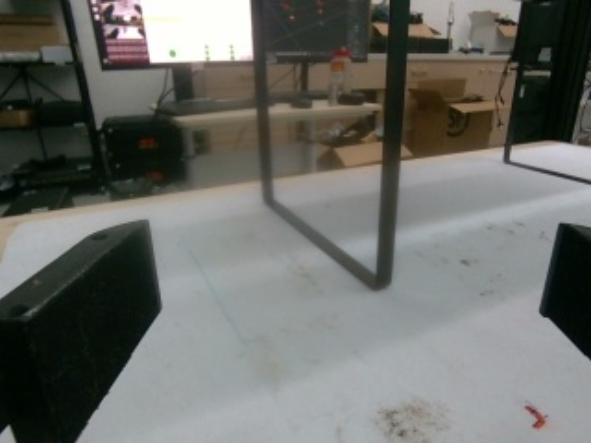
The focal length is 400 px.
(1) what is distance of the spot at (172,205) to the camera
Solution: 0.41 meters.
(2) Give me the depth of the spot at (213,87).
Solution: 2.42 meters.
(3) I'm trying to figure out if the spot at (43,144) or the spot at (525,355) is closer to the camera. Which?
Solution: The spot at (525,355).
(4) What's the 3D distance the spot at (213,87) to the spot at (12,115)?
Solution: 1.24 meters.
(5) How far back from the lens is the spot at (12,115)?
Solution: 2.47 meters.
